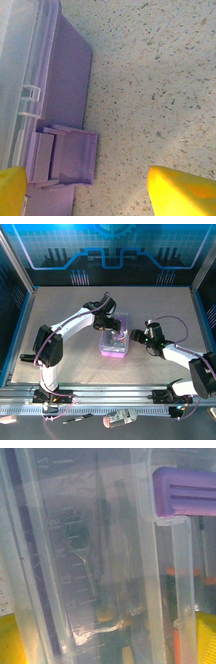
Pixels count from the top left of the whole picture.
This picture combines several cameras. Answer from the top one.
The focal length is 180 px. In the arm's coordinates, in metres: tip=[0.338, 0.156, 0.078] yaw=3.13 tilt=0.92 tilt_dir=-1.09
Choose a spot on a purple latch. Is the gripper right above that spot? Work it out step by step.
Purple latch: at (67, 157)
Spot straight below the gripper: (128, 172)
Error right in the image ~ -0.037 m
Error up in the image ~ 0.012 m
Image right, in the arm's axes = (cos(yaw), sin(yaw)) = (cos(3.13), sin(3.13)) = (-1.000, 0.012)
Image up, in the arm's axes = (-sin(yaw), cos(yaw)) = (-0.012, -1.000)
Move = error right * image right + error up * image up = -0.037 * (-1.000, 0.012) + 0.012 * (-0.012, -1.000) = (0.037, -0.012) m
Target = tip + move = (0.338, 0.156) + (0.037, -0.012) = (0.375, 0.144) m
Distance to move = sqrt(0.037**2 + (-0.012)**2) = 0.039 m
Lined up (within 0.02 m)? 0.039 >= 0.02, so no
